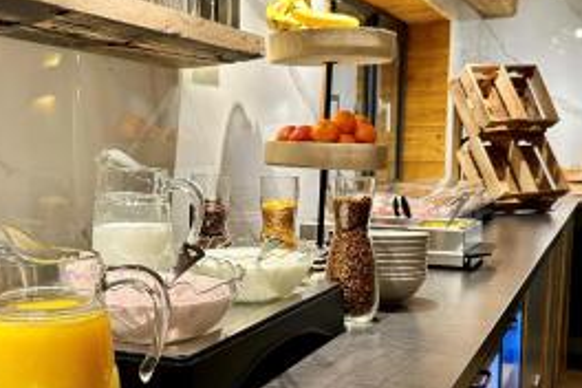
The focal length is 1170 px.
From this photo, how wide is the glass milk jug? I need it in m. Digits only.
0.17
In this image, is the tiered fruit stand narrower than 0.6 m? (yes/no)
yes
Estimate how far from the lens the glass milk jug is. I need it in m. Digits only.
1.67
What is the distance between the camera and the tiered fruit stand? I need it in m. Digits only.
2.02
